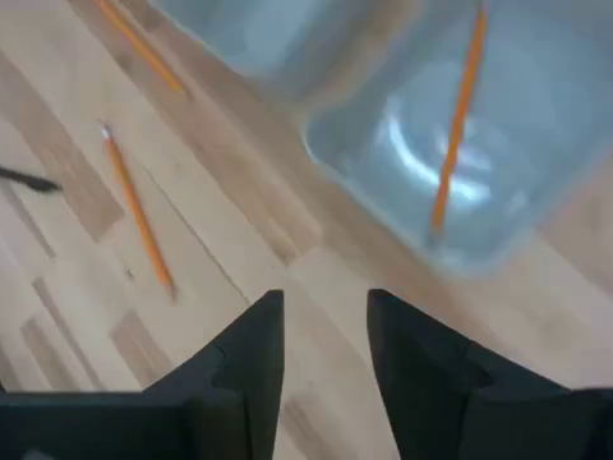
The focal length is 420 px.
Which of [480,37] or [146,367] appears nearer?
[480,37]

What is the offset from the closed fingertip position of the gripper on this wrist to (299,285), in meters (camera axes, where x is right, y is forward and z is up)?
(-0.011, 0.225, -0.025)

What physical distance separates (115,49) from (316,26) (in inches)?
9.70

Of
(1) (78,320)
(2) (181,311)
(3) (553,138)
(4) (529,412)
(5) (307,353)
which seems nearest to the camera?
(4) (529,412)

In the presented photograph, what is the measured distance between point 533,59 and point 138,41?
0.341m

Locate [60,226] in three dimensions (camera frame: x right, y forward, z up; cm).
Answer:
(-24.9, 40.7, 0.3)

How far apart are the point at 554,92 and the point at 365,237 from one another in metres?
0.162

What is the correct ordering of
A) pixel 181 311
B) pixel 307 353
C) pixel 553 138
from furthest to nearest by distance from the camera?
1. pixel 181 311
2. pixel 307 353
3. pixel 553 138

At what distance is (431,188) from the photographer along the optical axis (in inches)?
12.18

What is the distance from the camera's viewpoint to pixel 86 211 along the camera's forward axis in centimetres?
39.9

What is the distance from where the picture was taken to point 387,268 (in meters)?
0.316

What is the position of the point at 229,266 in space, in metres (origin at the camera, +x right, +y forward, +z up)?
(-0.066, 0.353, -0.031)

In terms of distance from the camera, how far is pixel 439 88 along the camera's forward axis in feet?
1.023

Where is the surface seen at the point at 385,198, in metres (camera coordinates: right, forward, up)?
(0.059, 0.318, 0.024)

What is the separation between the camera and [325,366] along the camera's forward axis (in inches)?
12.74

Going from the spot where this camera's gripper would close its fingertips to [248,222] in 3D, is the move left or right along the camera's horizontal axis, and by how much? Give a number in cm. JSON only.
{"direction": "left", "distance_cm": 5.4}

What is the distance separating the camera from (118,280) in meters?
0.383

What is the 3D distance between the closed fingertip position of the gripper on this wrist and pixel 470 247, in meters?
0.220

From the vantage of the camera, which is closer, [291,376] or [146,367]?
[291,376]

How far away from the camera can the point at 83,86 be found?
1.348 ft

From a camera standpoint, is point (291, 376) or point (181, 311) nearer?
point (291, 376)

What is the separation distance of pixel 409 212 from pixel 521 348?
0.119 m

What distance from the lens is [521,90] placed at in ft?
0.977

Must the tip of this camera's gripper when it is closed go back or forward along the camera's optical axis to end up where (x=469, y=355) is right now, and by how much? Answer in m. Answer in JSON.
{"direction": "back", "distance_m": 0.039}

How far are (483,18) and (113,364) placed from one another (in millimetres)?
422

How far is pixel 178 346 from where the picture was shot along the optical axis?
1.181 ft

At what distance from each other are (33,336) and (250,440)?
0.445 m
